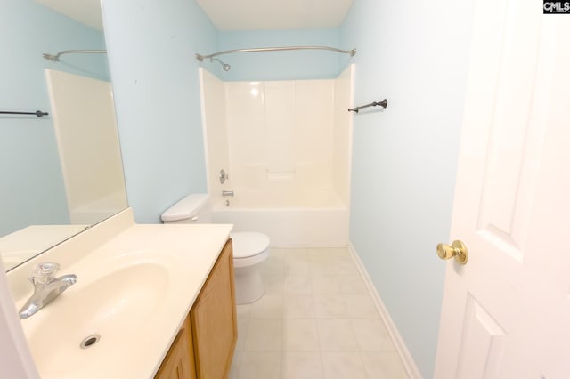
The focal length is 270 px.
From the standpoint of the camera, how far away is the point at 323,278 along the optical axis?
91.3 inches

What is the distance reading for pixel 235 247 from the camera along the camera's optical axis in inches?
77.0

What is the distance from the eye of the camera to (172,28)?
191cm

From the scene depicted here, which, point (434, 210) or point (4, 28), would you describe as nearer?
point (4, 28)

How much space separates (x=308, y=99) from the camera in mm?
3377

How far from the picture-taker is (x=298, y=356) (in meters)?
1.54

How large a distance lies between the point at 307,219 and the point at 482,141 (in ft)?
7.26

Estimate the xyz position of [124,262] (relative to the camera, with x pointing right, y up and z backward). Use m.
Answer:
(-0.62, -0.28, -1.04)

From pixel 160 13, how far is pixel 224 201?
190 cm

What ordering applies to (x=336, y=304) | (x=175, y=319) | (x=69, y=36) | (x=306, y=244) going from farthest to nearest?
(x=306, y=244), (x=336, y=304), (x=69, y=36), (x=175, y=319)

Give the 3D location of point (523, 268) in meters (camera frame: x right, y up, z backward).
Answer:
(0.48, -0.16, -0.54)

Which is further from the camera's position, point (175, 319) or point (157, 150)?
point (157, 150)

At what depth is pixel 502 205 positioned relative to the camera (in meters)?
0.59

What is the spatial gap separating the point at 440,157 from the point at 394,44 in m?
0.84

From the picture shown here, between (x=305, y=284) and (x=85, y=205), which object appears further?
(x=305, y=284)

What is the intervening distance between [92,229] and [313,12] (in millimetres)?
2731

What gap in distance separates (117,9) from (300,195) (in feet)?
8.73

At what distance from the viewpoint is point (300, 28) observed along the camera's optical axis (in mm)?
3164

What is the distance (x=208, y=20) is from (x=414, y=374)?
11.2 ft

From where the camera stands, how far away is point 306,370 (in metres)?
1.45

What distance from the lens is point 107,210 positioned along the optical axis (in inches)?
48.5

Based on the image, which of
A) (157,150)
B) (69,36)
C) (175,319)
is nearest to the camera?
(175,319)

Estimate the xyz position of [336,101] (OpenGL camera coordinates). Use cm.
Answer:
(62, 107, -325)
